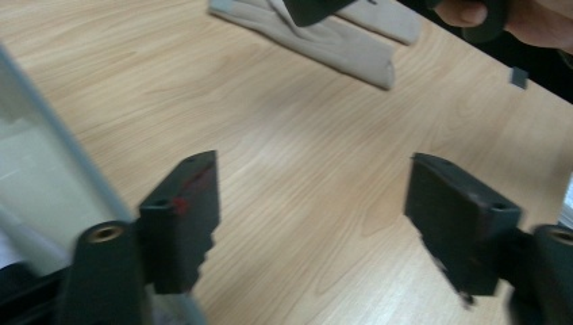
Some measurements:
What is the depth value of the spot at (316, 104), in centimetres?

I'd say 30.1 cm.

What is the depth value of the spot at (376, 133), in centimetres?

I'd say 29.3 cm.

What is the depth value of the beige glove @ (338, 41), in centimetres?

I'd say 36.3 cm.

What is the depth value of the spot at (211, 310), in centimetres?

I'd say 18.2 cm.

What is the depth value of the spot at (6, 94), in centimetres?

I'd say 24.0 cm.

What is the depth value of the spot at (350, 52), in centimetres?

I'd say 35.6 cm.

